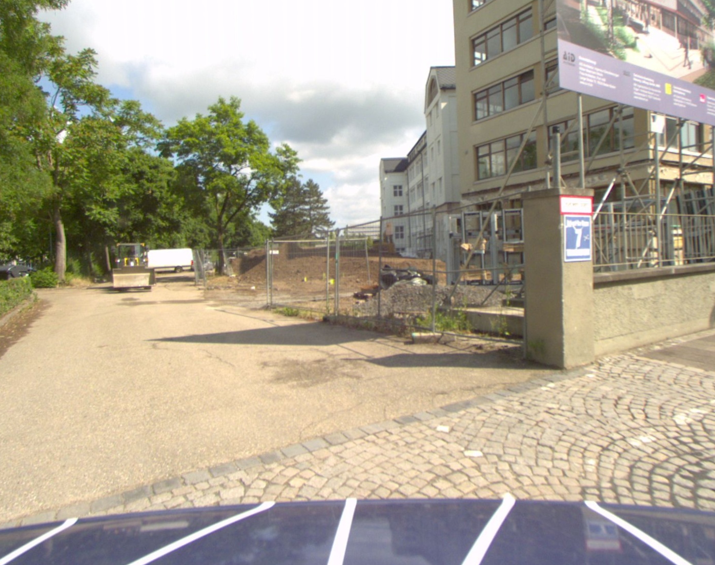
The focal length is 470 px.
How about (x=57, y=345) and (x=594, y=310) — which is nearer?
(x=594, y=310)

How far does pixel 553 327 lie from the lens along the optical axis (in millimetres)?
5007

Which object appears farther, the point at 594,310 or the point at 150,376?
the point at 150,376

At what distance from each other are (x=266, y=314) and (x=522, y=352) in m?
8.28

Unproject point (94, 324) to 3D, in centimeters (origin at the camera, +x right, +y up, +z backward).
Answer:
(-651, -103, -1146)

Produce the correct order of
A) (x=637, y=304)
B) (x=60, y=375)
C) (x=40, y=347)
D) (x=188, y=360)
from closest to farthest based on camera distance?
(x=637, y=304), (x=60, y=375), (x=188, y=360), (x=40, y=347)

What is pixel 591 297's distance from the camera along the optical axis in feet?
17.0

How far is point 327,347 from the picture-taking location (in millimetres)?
7681

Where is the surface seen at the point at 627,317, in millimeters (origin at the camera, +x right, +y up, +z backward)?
(3291, -422, -5785)

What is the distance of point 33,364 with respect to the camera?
22.7 ft

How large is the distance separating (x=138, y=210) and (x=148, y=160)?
4.72m

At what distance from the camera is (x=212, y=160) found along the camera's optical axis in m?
28.5

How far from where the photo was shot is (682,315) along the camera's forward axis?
6.51 meters

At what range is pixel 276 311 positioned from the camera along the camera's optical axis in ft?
42.8

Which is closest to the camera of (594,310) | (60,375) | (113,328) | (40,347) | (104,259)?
(594,310)

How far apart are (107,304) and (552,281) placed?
16481 mm

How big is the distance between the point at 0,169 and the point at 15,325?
379 cm

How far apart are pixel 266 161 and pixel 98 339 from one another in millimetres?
20881

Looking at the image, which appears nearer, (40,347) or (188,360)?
(188,360)

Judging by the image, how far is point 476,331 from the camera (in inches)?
297

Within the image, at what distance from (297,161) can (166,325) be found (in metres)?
21.2

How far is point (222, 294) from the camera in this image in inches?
811

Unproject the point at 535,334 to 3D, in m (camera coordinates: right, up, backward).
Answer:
(1.97, -0.57, -5.27)
